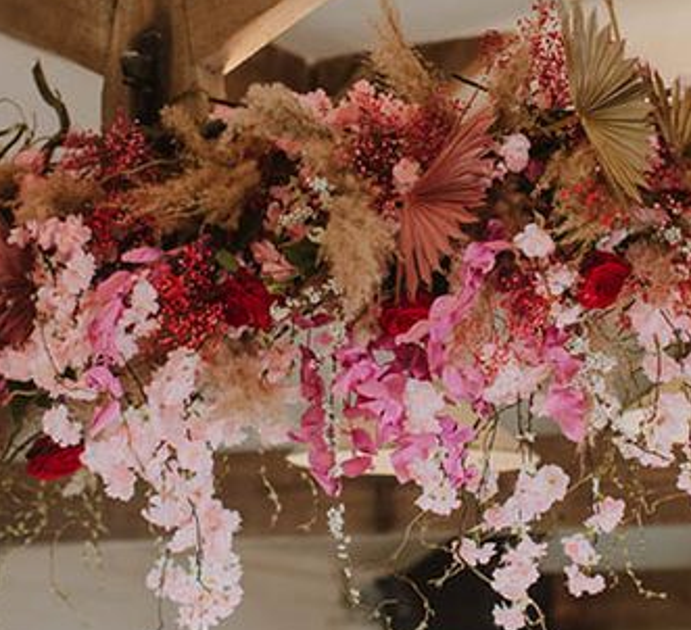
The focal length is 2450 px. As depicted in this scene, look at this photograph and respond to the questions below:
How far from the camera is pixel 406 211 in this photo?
319cm

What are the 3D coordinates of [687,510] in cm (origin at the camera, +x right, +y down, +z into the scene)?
(113, 65, 808)

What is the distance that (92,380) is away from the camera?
3.34 m

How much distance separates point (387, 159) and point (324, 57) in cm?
355

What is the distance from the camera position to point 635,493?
3.47 metres

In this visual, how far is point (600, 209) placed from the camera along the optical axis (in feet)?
10.3

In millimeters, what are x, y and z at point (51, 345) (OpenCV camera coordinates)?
(-394, 40, 3325)

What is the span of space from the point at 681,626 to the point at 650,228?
8545 millimetres

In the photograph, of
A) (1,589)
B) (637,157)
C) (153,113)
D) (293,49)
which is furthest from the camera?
(1,589)

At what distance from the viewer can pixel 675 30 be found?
6642 mm

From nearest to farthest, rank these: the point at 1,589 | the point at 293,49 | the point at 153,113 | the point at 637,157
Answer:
the point at 637,157 → the point at 153,113 → the point at 293,49 → the point at 1,589

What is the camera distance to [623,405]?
3.54 m

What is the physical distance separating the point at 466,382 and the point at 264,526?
5829 mm

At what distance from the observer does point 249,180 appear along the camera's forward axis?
131 inches

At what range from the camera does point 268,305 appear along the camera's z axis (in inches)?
132

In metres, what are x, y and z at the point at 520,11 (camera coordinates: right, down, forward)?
(0.47, -0.81, 6.50)

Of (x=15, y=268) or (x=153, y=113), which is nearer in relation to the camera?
(x=15, y=268)

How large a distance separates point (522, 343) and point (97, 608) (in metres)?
6.46

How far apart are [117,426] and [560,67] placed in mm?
785

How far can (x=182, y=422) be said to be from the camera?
3.42 meters

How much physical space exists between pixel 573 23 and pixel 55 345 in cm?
82

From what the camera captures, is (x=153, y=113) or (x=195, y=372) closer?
(x=195, y=372)
